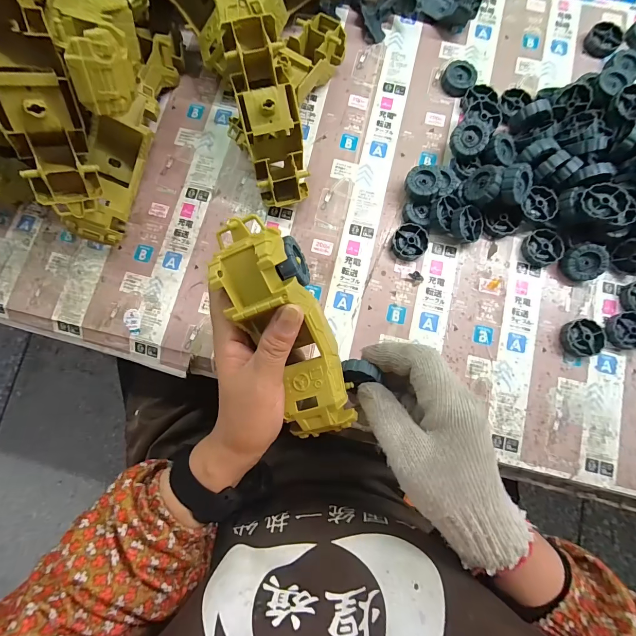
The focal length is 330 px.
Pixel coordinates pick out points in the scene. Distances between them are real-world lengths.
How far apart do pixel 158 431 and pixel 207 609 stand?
25.5 centimetres

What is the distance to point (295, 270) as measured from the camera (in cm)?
22.8

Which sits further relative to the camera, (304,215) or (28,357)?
(28,357)

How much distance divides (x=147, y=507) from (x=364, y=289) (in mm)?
280

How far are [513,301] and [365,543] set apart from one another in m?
0.287

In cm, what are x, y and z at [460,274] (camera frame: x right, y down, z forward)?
(15.9, -5.0, 37.5)

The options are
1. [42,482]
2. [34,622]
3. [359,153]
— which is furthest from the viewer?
[42,482]

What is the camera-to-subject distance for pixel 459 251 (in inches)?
14.89

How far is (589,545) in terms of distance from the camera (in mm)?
932

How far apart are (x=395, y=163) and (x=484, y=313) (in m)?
0.202

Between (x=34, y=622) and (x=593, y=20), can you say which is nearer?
(x=34, y=622)

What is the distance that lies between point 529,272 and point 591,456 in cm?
20.0

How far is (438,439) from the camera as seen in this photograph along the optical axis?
226mm

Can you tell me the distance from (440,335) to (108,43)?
0.383 meters

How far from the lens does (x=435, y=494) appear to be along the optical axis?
21.9cm

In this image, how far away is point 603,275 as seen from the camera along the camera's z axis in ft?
1.227

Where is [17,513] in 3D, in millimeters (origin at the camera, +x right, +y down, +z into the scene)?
(-963, 625, 1006)

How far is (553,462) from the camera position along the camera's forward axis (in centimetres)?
34.2

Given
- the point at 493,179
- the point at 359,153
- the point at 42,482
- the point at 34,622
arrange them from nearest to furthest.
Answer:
the point at 34,622, the point at 493,179, the point at 359,153, the point at 42,482

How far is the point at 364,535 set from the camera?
0.267 m

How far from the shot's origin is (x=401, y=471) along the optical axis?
0.226 metres

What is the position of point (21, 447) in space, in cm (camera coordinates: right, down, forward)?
(-96.8, 42.1, 102.7)

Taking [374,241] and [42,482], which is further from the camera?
[42,482]
